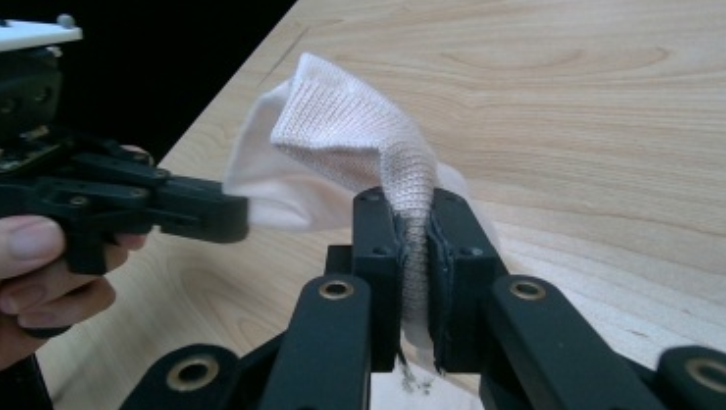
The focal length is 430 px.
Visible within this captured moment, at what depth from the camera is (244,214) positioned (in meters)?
0.195

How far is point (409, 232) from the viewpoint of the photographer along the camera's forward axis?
0.095 meters

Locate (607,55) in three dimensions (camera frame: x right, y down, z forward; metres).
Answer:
(0.130, -0.080, 0.223)

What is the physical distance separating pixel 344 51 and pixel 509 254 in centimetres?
26.1

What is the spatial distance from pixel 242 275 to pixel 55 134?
0.425ft

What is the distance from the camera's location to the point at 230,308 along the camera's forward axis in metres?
0.269

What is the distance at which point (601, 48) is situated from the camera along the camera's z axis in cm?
22.8

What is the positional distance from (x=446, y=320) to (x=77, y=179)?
0.202 meters

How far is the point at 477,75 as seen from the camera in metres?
0.269

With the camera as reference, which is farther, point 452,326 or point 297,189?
point 297,189

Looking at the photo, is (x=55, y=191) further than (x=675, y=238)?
Yes

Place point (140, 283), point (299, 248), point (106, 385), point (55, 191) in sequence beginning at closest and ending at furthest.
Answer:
point (55, 191) → point (299, 248) → point (106, 385) → point (140, 283)

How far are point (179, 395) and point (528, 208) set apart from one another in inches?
6.95

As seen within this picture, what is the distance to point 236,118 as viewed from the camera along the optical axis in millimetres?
421

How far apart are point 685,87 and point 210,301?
29.0cm

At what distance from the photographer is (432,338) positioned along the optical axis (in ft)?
0.281

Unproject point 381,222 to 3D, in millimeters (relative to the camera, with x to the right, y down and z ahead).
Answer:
(4, 4, 89)

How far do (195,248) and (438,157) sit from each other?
0.660ft

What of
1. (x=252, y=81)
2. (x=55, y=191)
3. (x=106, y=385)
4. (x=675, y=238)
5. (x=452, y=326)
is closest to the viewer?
(x=452, y=326)

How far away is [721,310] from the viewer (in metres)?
0.139

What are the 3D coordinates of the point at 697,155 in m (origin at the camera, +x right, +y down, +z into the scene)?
(0.137, -0.020, 0.170)

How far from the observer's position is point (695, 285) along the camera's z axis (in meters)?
0.147

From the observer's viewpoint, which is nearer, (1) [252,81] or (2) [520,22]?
(2) [520,22]
